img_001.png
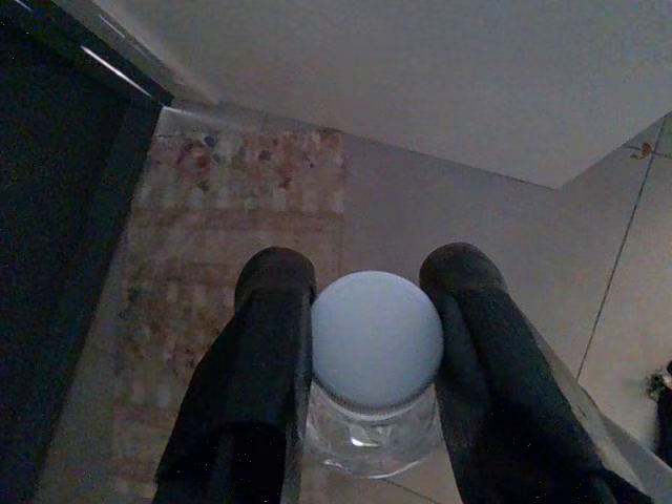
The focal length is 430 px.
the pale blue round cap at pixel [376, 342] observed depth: 7.7 cm
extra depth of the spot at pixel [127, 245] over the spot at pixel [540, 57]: 43.6 cm
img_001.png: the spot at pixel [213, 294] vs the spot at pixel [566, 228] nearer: The spot at pixel [566, 228]
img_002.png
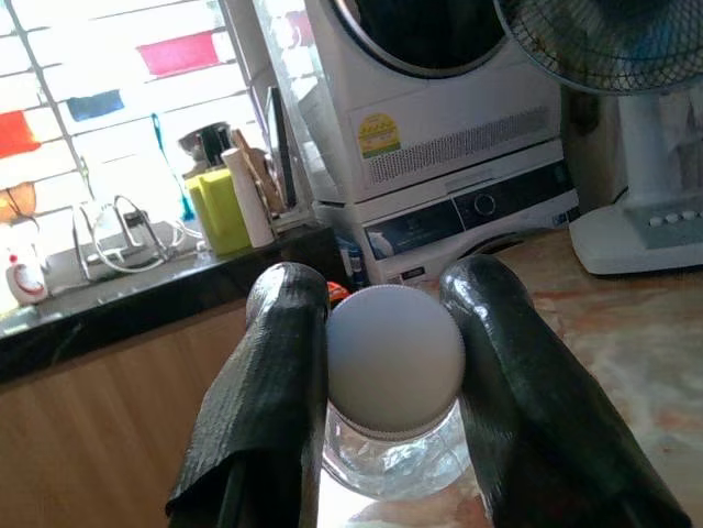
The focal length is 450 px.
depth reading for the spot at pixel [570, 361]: 6.6 cm
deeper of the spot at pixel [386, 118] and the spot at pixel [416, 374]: The spot at pixel [386, 118]
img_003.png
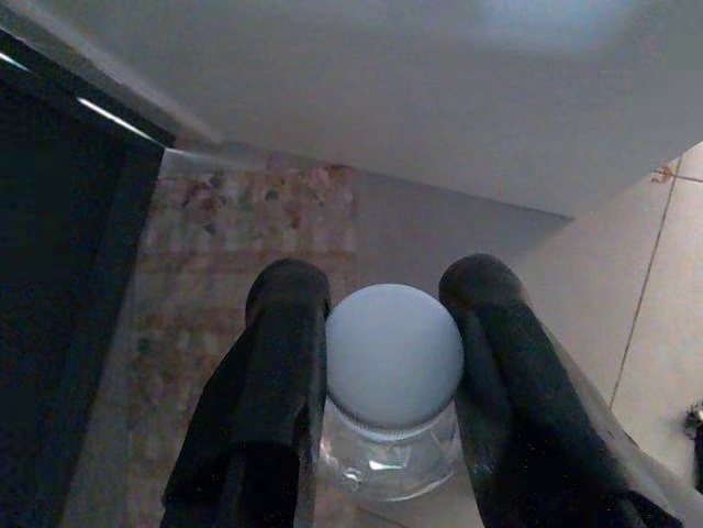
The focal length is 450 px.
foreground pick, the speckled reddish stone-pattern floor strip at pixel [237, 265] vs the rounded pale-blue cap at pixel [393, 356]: The rounded pale-blue cap
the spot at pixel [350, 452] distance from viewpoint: 9.1 cm
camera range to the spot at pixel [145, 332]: 75.8 cm
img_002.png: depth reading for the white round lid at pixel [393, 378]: 8.0 cm
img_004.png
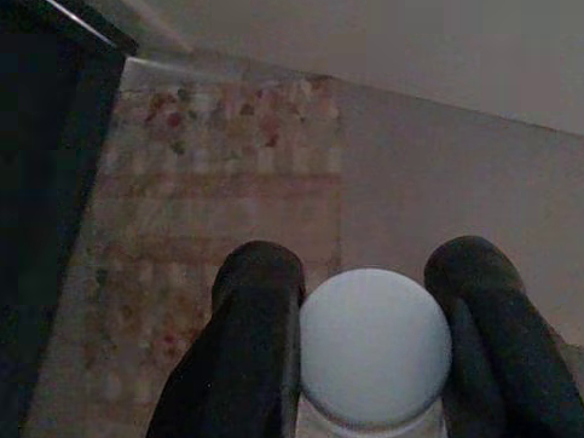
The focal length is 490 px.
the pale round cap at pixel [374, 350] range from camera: 7.7 cm
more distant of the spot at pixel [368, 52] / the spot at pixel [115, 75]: The spot at pixel [115, 75]
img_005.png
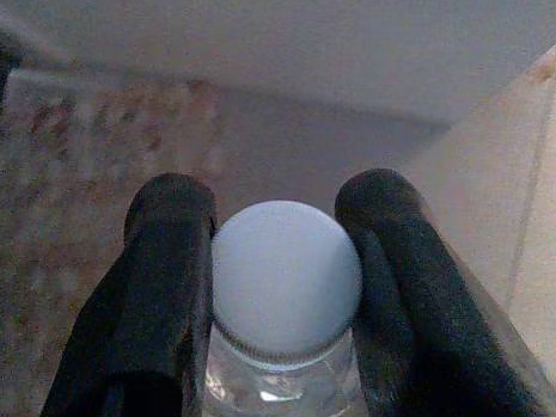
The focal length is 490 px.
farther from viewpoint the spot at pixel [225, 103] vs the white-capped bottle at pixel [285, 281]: The spot at pixel [225, 103]
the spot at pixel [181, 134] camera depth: 68.8 cm
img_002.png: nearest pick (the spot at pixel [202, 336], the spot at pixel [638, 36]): The spot at pixel [638, 36]
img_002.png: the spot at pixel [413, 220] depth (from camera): 97.3 cm
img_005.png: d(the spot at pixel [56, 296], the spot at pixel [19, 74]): 35.2 cm
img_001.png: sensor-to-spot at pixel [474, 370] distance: 6.3 cm
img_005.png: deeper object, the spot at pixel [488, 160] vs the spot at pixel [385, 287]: The spot at pixel [488, 160]
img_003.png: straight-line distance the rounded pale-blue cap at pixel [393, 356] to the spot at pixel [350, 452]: 2.6 cm
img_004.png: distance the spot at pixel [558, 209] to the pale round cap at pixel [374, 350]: 60.1 cm
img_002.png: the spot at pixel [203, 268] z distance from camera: 101.8 cm
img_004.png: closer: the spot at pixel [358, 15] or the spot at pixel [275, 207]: The spot at pixel [358, 15]
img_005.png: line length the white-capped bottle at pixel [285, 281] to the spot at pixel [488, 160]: 62.9 cm
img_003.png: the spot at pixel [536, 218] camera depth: 62.8 cm
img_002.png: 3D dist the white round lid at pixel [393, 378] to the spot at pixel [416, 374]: 0.4 cm
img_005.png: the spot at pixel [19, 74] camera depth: 72.2 cm
